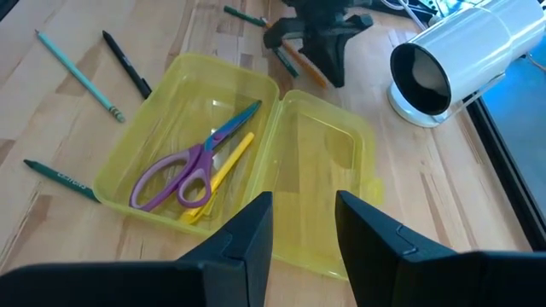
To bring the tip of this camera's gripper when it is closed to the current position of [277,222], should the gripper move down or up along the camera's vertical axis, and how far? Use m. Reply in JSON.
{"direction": "down", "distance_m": 0.057}

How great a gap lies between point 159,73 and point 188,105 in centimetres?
6.7

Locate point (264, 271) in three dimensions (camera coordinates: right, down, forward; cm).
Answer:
(-0.4, 3.5, 8.2)

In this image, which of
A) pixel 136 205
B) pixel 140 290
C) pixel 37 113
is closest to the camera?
pixel 140 290

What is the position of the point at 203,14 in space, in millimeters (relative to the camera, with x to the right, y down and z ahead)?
(-126, -235, 461)

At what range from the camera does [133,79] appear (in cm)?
35.5

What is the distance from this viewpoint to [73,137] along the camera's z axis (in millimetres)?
301

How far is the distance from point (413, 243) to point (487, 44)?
1.202 feet

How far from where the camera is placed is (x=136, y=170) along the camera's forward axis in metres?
0.298

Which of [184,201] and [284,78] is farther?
[284,78]

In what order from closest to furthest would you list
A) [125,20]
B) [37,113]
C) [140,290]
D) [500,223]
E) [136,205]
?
[140,290] → [136,205] → [37,113] → [500,223] → [125,20]

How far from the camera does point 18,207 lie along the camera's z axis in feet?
0.838

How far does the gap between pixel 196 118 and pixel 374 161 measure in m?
0.243

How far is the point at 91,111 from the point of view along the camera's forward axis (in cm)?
32.2

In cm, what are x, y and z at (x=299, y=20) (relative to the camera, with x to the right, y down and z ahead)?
(2.7, -17.6, 36.2)

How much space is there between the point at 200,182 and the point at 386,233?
0.259 metres

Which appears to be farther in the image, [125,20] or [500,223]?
[125,20]

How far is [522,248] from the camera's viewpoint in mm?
359

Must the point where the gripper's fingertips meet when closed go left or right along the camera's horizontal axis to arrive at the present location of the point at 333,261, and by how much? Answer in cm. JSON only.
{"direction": "right", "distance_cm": 4.8}

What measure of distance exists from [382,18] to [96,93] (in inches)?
21.70

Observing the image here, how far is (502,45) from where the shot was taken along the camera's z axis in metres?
0.324

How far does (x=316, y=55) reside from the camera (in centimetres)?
39.6

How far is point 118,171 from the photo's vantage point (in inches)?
11.13

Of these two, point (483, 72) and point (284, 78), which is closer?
point (483, 72)

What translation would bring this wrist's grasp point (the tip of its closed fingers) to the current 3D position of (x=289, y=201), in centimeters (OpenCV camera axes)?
(0.2, 3.7, 21.2)

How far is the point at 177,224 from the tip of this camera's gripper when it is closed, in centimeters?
19.3
